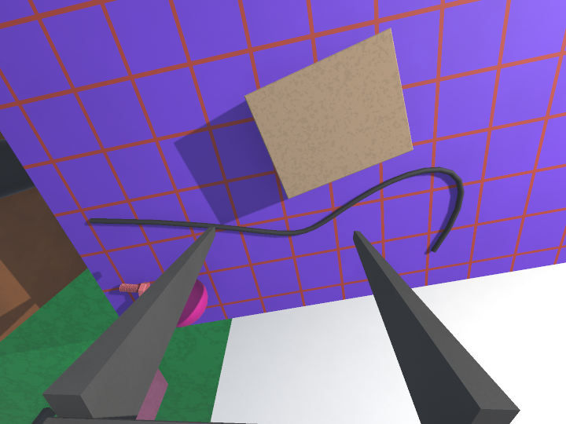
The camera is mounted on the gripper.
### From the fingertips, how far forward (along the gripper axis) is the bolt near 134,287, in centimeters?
6.6 centimeters

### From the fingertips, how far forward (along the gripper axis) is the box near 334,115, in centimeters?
4.8 centimeters

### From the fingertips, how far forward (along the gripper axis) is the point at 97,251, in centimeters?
7.6 centimeters

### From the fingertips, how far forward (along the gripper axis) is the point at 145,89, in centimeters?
8.4 centimeters

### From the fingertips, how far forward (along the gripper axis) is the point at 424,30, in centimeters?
9.6 centimeters

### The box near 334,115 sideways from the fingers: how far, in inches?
right by 1.6 inches

